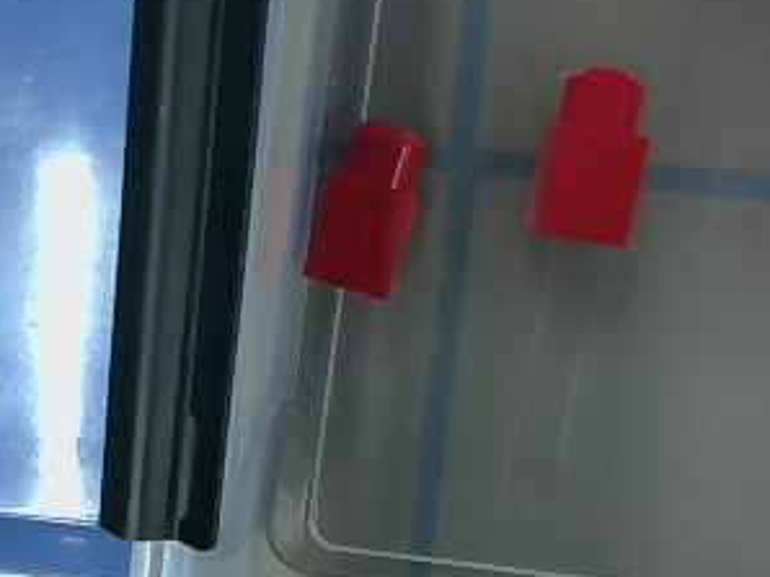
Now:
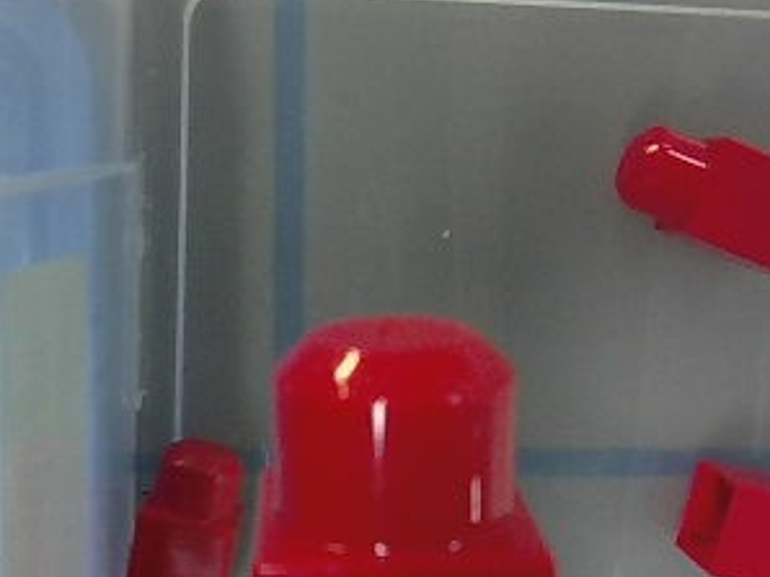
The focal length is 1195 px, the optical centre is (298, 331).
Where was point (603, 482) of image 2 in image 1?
[749, 203]
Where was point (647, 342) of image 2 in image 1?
out of view
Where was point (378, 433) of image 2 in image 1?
moved
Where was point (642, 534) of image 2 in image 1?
out of view
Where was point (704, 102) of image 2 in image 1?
out of view
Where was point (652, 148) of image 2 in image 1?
out of view
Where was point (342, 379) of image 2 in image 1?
moved
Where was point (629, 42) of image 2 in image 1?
out of view
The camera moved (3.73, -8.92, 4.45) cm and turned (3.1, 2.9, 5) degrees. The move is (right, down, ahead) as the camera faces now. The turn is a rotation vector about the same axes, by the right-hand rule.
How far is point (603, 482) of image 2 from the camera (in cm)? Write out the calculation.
In image 1: (749, 203)
Lens distortion: small
Corrected for the turn = (749, 203) rotated by (-3.1, -2.9, -5) degrees = (669, 234)
Parallax in y = 234 - 482 = -248 px
Pixels from centre = 234 - 331 = -97 px
Depth = (focal length * move down - pixels from centre * move ahead) / parallax = (1195 * (-8.92) - (-97) * 4.45) / (-248) = (-10659.4 - (-431.65)) / (-248) = -10227.75 / (-248) = 41.2 cm
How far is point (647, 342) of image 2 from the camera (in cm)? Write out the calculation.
In image 1: out of view, so can't triangulate
Estimated depth ≈ 40.6 cm
